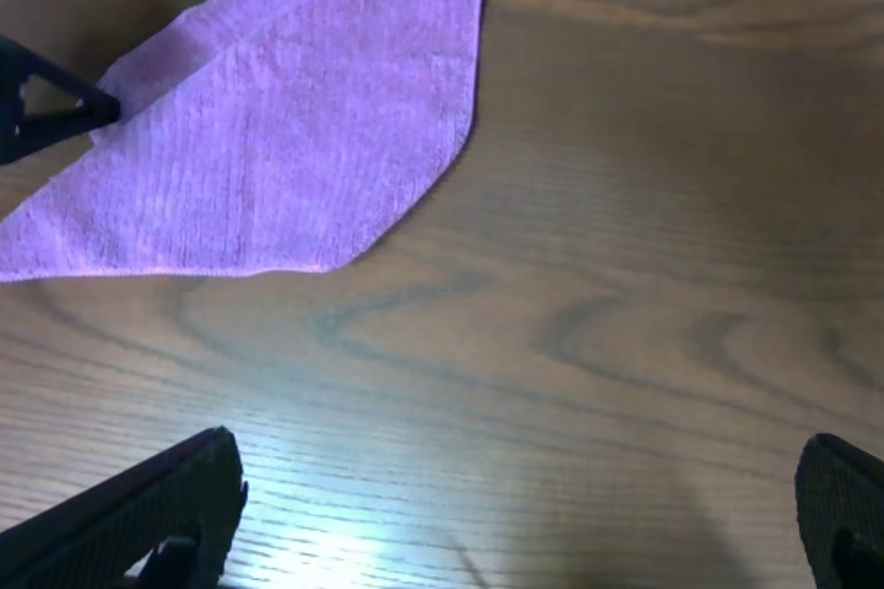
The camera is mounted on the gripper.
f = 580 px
how far is the cloth near (296, 94) off the gripper centerline, left or right (cm)?
14.3 cm left.
What forward distance along the approach axis separates the fingertips from the cloth near (296, 94) (cm)?
About 31.0 cm.
quick one: wrist camera frame, up or down for the fingers to point at the cloth near (296, 94)
Up.
